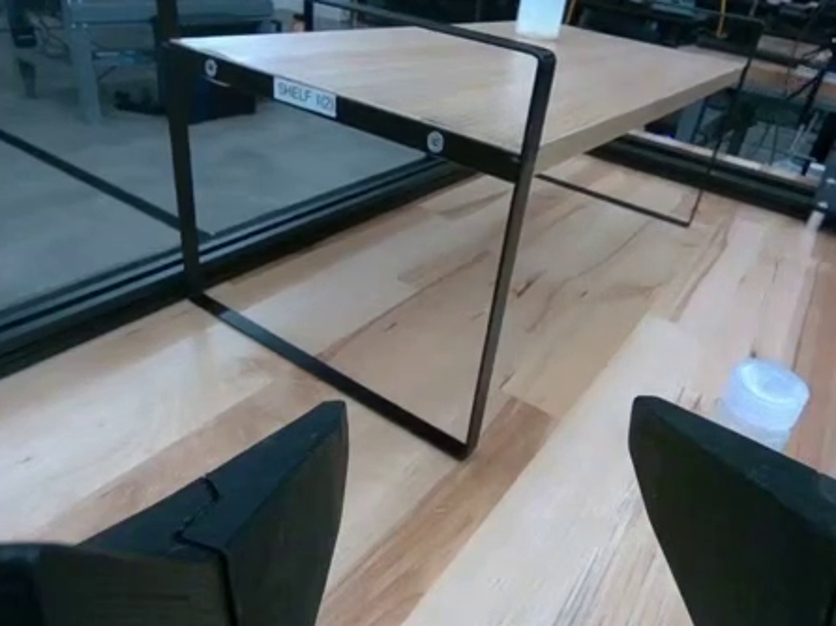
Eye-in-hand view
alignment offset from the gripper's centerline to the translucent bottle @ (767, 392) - Right by 13.6 centimeters, down by 6.4 centimeters
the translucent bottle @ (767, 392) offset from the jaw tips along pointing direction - 14.3 centimeters
